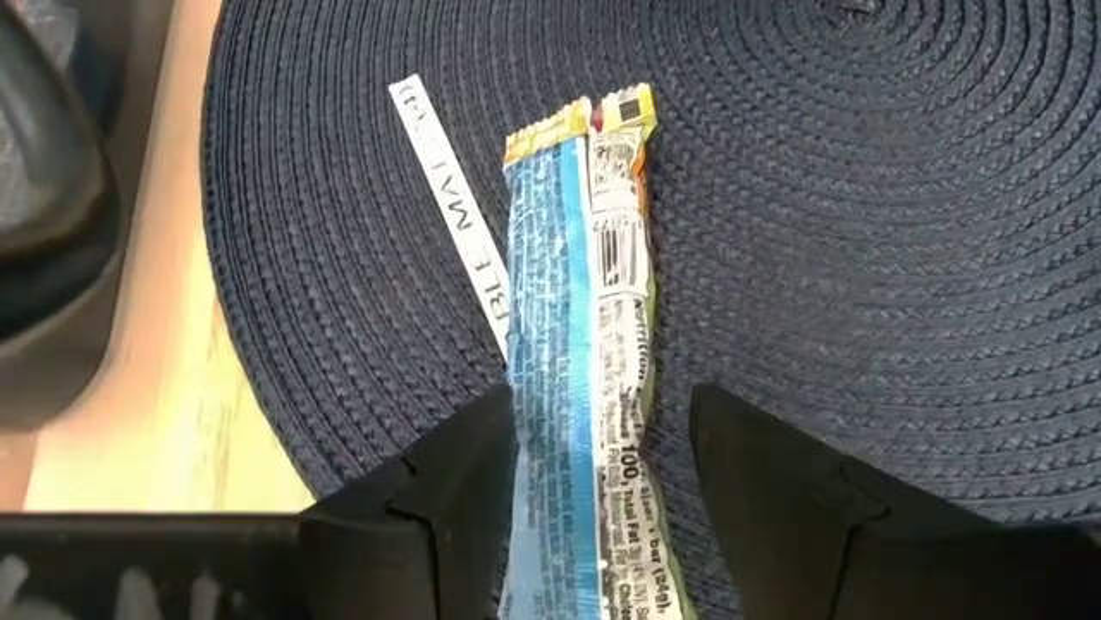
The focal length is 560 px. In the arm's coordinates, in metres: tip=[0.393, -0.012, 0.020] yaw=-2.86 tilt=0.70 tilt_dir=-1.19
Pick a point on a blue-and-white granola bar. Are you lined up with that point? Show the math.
Blue-and-white granola bar: pixel (577, 259)
Spot straight below the gripper: (606, 422)
Offset right in the image ≈ -0.006 m
Offset up in the image ≈ 0.038 m
Image right, in the arm's axes = (cos(yaw), sin(yaw)) = (cos(-2.86), sin(-2.86)) = (-0.961, -0.278)
Image up, in the arm's axes = (-sin(yaw), cos(yaw)) = (0.278, -0.961)
Move = offset right · image right + offset up · image up = -0.006 · (-0.961, -0.278) + 0.038 · (0.278, -0.961) = (0.016, -0.035) m
Goal = tip + move = (0.393, -0.012) + (0.016, -0.035) = (0.409, -0.047) m
Length of the move = √(0.016² + (-0.035)²) = 0.038 m
Lined up (within 0.02 m)? 0.038 ≥ 0.02, so no
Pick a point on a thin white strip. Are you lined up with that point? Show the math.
Thin white strip: pixel (451, 198)
Spot straight below the gripper: (606, 422)
Offset right in the image ≈ -0.039 m
Offset up in the image ≈ 0.061 m
Image right, in the arm's axes = (cos(yaw), sin(yaw)) = (cos(-2.86), sin(-2.86)) = (-0.961, -0.278)
Image up, in the arm's axes = (-sin(yaw), cos(yaw)) = (0.278, -0.961)
Move = offset right · image right + offset up · image up = -0.039 · (-0.961, -0.278) + 0.061 · (0.278, -0.961) = (0.054, -0.048) m
Goal = tip + move = (0.393, -0.012) + (0.054, -0.048) = (0.447, -0.060) m
Length of the move = √(0.054² + (-0.048)²) = 0.072 m
Lined up (within 0.02 m)? 0.072 ≥ 0.02, so no
